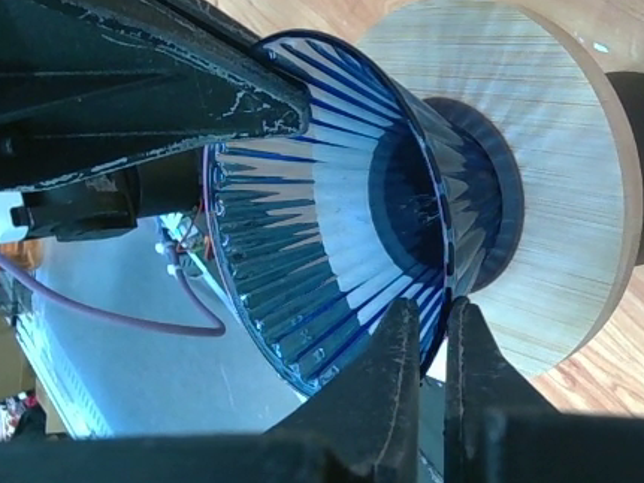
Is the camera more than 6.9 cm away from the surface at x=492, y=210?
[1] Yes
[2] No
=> [1]
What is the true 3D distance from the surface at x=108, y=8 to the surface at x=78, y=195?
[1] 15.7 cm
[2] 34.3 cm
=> [2]
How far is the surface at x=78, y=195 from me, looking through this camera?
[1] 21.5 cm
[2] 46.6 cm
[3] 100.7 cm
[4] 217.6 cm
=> [2]
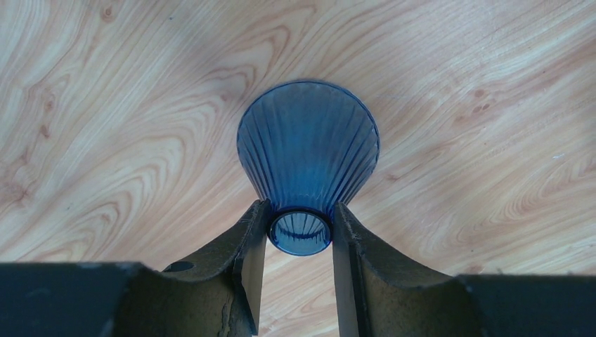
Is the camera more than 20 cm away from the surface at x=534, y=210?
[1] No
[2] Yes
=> [2]
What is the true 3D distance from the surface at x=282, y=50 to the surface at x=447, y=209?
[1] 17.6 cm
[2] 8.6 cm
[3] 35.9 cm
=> [1]
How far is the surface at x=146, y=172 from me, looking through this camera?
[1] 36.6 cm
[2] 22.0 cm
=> [2]
